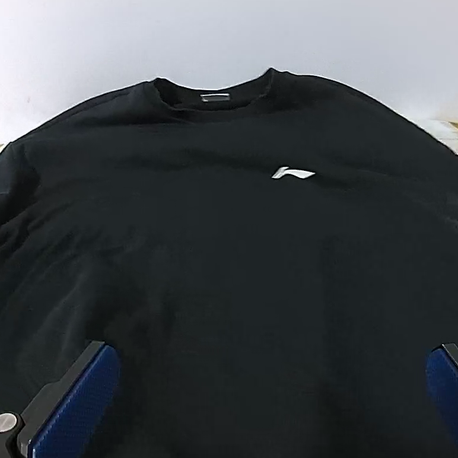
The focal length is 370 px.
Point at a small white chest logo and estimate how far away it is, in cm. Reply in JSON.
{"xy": [283, 172], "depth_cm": 40.1}
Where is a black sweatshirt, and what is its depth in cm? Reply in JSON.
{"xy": [273, 250], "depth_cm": 31.1}
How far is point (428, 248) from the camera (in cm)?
29.1
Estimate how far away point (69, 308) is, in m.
0.252
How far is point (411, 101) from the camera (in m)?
0.455
